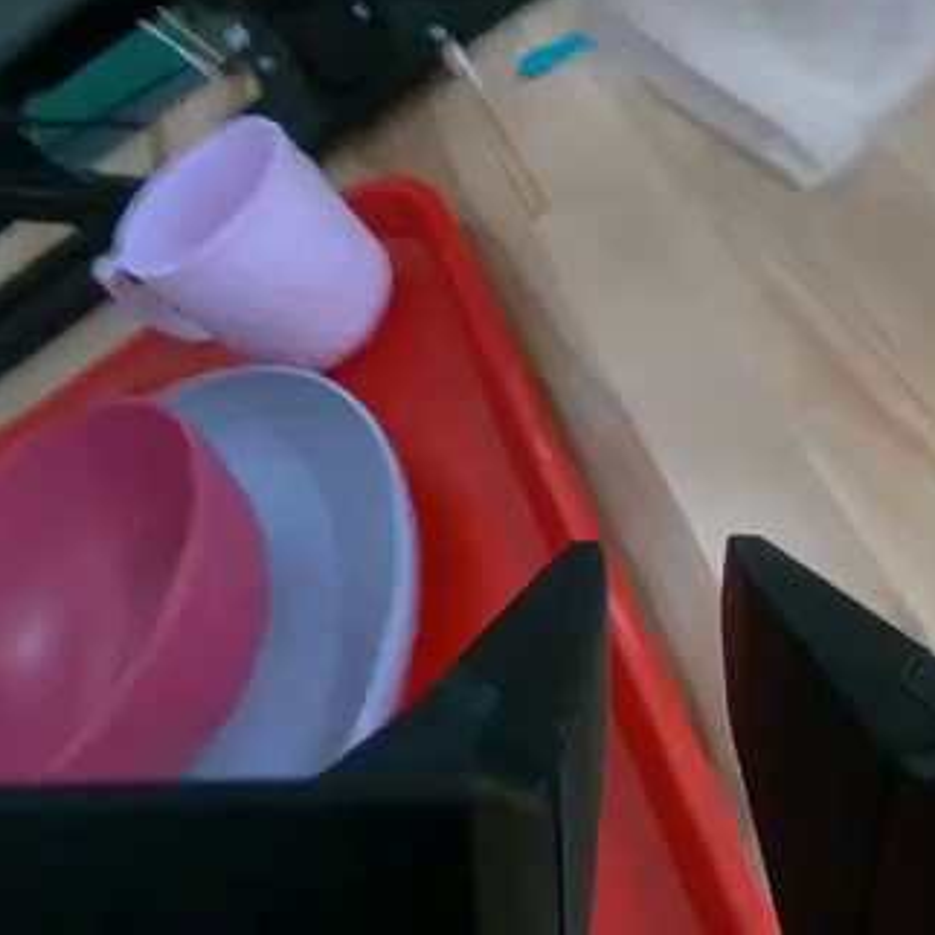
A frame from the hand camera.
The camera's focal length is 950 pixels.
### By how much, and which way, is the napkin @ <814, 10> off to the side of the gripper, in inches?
2.1 in to the right, approximately.

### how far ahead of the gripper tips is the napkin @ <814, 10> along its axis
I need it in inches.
About 7.1 in along the axis.

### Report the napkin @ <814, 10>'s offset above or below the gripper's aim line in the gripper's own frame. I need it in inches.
Offset is 2.7 in up.

